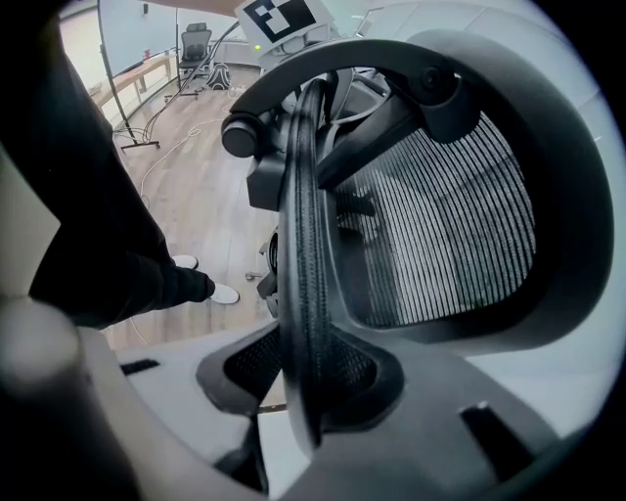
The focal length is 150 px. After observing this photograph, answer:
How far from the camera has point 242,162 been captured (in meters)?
1.18

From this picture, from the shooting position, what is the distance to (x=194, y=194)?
98.3cm

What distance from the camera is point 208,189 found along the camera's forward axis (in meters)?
1.03

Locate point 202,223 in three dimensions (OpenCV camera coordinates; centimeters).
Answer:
(-82.6, -19.3, 95.8)

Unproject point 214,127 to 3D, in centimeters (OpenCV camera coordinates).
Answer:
(-110.6, -137.9, 120.3)

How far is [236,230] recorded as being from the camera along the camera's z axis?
3.367 ft

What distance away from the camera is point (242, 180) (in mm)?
1135

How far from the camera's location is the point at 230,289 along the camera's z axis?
0.89m

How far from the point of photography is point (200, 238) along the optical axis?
3.042 feet

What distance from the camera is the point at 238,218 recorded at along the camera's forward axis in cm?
105.0

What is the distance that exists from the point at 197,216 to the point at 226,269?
0.49m

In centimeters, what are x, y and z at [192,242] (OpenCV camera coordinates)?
(-87.5, -5.0, 90.1)

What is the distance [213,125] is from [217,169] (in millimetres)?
778

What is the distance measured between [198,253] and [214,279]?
0.23m

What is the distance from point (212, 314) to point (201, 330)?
137mm

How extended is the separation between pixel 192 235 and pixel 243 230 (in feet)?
1.29

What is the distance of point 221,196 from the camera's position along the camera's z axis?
3.451 ft
